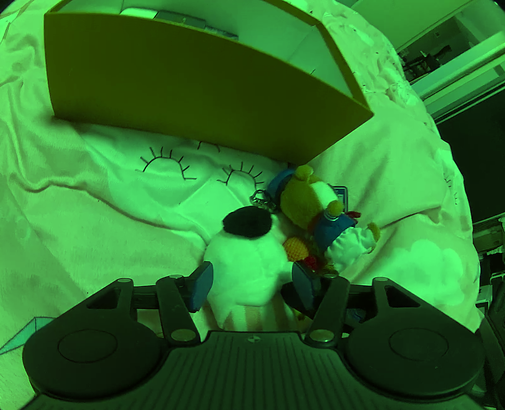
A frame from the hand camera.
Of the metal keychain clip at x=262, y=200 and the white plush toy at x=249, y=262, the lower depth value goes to the white plush toy.
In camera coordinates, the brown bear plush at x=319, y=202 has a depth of 21.9 centimeters.
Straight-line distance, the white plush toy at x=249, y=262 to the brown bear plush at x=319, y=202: 10.4 centimeters.
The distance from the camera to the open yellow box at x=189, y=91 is 16.2 centimeters.
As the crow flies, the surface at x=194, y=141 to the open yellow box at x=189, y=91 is 6.8 centimeters.
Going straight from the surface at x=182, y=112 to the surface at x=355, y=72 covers 47.4 centimeters.
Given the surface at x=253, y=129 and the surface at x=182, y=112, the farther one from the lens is the surface at x=253, y=129.
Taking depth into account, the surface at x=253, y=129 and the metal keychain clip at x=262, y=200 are 8.2 centimeters apart.
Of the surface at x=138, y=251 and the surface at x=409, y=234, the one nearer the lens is the surface at x=138, y=251.
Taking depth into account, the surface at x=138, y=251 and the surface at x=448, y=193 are 42.4 centimeters apart.
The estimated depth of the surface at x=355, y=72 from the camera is 45.4 centimeters.
